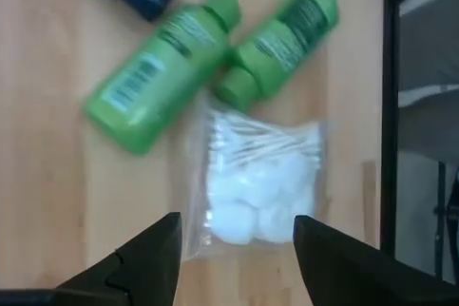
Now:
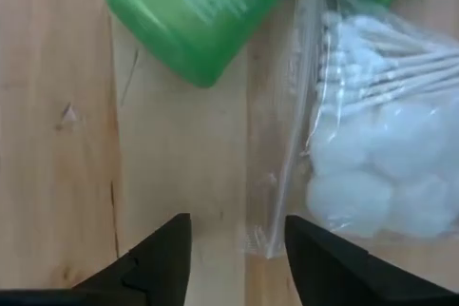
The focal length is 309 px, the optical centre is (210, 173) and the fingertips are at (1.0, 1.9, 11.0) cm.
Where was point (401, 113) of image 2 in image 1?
[258, 168]
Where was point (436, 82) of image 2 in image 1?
[276, 149]
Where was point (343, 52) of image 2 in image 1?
[221, 133]
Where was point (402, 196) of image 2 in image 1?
[263, 217]
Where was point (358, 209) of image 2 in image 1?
[237, 226]
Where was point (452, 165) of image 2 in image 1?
[289, 197]
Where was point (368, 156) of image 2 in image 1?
[240, 194]
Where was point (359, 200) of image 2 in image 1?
[237, 221]
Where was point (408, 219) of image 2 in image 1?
[268, 232]
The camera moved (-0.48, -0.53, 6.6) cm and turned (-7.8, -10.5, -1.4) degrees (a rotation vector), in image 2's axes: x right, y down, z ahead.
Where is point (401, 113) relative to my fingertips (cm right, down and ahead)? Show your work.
Same point in image 1: (258, 168)
Lens distortion: small
Corrected for the turn = (258, 168) rotated by (7.8, 10.5, 1.4) degrees = (320, 126)
Shift in x = 320 - 401 = -81 px
Pixels from centre = 320 - 210 = 110 px
Depth = (focal length * move right - pixels from centre * move ahead) / shift = (309 * (-0.48) - 110 * 6.6) / (-81) = (-148.32 - 726) / (-81) = -874.32 / (-81) = 10.8 cm
Right of the camera = (x - centre x) * depth / focal length = (401 - 210) * 10.8 / 309 = 6.7 cm
Down from the camera = (y - centre y) * depth / focal length = (113 - 173) * 10.8 / 309 = -2.1 cm
Offset = (right, down, depth) - fingertips = (6.7, -2.1, 10.8) - (1.0, 1.9, 11.0) = (5.7, -4.0, -0.2) cm
Between the fingers? no
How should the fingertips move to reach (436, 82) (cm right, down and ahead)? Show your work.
Same point in image 1: (276, 149)
Lens distortion: small
Corrected for the turn = (276, 149) rotated by (7.8, 10.5, 1.4) degrees = (342, 106)
Shift in x = 342 - 436 = -94 px
Pixels from centre = 342 - 210 = 132 px
Depth = (focal length * move right - pixels from centre * move ahead) / shift = (309 * (-0.48) - 132 * 6.6) / (-94) = (-148.32 - 871.2) / (-94) = -1019.52 / (-94) = 10.8 cm
Right of the camera ≈ 8.0 cm
Down from the camera ≈ -3.3 cm
Offset = (right, down, depth) - fingertips = (8.0, -3.3, 10.8) - (1.0, 1.9, 11.0) = (7.0, -5.2, -0.2) cm
Between the fingers? no
